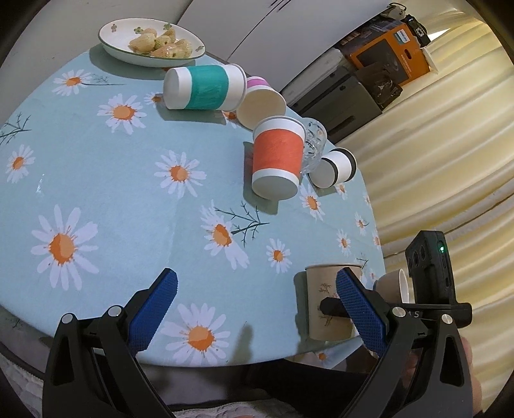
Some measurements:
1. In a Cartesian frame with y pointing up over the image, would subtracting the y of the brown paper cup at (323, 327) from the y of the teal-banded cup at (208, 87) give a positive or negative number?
positive
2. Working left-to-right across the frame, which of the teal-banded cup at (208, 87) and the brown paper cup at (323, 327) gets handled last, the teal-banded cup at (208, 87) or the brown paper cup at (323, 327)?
the brown paper cup
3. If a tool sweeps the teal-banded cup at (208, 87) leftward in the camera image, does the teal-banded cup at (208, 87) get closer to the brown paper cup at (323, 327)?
no
